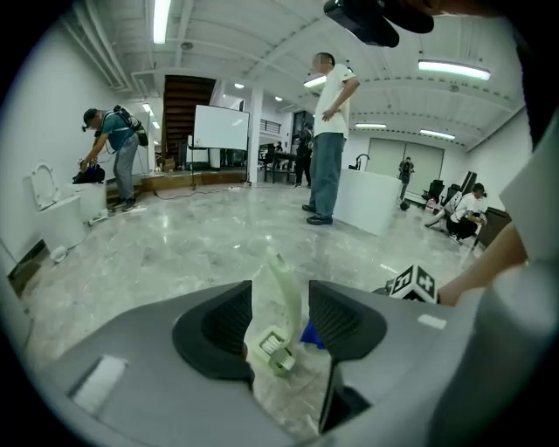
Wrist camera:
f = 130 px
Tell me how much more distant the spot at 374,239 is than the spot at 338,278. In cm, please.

Approx. 42.4 centimeters

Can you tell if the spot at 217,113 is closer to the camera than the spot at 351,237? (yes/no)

No

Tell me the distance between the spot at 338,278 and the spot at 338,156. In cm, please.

Approx. 96.3 centimeters

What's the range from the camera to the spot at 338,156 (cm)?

Approx. 102.8 centimeters

